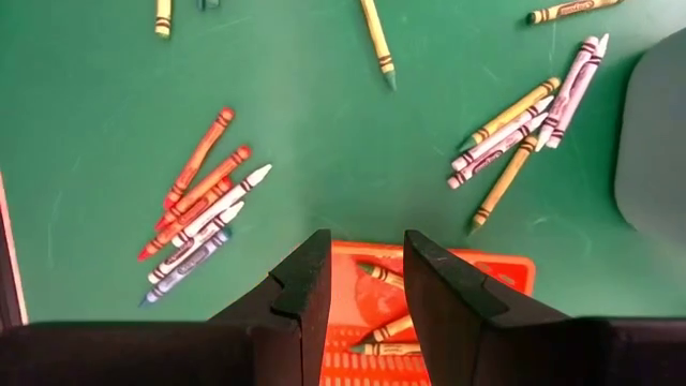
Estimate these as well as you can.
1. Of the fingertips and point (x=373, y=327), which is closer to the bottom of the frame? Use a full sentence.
Point (x=373, y=327) is closer to the bottom edge than the fingertips.
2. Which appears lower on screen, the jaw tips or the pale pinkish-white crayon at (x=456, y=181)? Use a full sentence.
In the image, the jaw tips appear lower than the pale pinkish-white crayon at (x=456, y=181).
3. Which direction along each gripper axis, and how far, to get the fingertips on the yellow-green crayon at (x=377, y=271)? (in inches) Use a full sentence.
Shift 0.7 inches to the right, 3.8 inches down and 5.2 inches forward.
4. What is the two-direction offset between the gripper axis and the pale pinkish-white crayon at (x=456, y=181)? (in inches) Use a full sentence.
Move the gripper 3.0 inches to the right and 1.2 inches down.
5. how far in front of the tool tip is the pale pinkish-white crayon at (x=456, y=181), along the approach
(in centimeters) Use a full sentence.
The gripper's remaining advance to be level with the pale pinkish-white crayon at (x=456, y=181) is 15.6 centimeters.
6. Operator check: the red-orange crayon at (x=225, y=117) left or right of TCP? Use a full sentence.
To line up with the red-orange crayon at (x=225, y=117), the gripper must shift left.
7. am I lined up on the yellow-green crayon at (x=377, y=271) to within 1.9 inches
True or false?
False
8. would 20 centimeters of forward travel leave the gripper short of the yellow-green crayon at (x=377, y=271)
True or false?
False
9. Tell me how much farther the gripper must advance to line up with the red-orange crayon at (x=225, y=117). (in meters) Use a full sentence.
In the gripper's forward direction, the gap from the tips to the red-orange crayon at (x=225, y=117) measures 0.157 meters.
